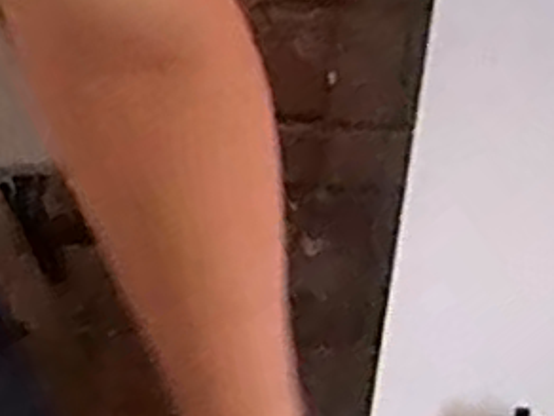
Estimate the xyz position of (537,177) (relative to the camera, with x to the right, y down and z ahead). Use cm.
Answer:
(31.0, -3.6, 123.3)

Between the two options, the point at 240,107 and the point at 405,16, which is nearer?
the point at 240,107

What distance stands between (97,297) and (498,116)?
534 mm

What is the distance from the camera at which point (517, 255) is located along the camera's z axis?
1.285 meters

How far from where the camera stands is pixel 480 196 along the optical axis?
130.3cm

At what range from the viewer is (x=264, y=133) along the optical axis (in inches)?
18.68

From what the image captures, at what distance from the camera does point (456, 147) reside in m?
1.335

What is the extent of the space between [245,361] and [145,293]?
0.190 feet

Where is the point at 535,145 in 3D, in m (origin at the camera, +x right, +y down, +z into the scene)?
(0.307, -0.074, 1.228)

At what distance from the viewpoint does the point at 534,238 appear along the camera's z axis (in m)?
1.267

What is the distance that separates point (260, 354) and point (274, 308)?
0.075ft

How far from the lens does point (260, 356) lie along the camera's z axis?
0.511 metres

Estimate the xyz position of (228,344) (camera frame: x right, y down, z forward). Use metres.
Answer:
(-0.023, 0.065, 0.509)

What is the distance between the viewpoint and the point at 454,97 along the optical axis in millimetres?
1328

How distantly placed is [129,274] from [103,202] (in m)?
0.039

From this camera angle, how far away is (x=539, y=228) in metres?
1.250

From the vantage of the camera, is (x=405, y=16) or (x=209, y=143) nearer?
(x=209, y=143)

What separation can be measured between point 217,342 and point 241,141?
10.0cm

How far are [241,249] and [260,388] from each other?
0.069 meters

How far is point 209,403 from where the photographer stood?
20.33 inches
